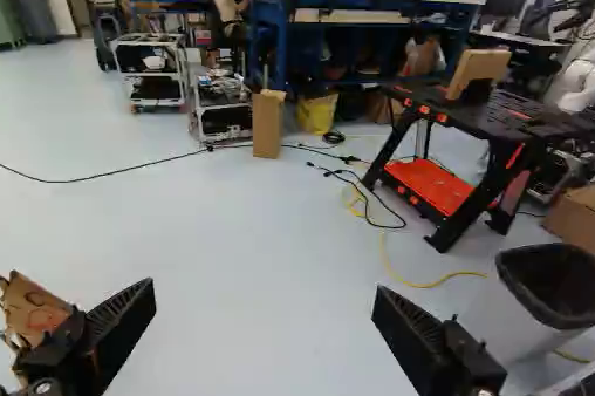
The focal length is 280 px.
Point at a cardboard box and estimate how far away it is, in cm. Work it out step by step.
Pixel: (267, 103)
Edge pixels: (269, 90), (269, 157)
Apparent size = 157 - 90 = 67 px
True size ≈ 48.6 cm
Depth = focal length · true size / apparent size = 280 · 48.6 / 67 = 203.1 cm
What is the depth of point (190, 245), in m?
1.495
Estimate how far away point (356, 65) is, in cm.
252.2
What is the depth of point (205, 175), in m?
2.052
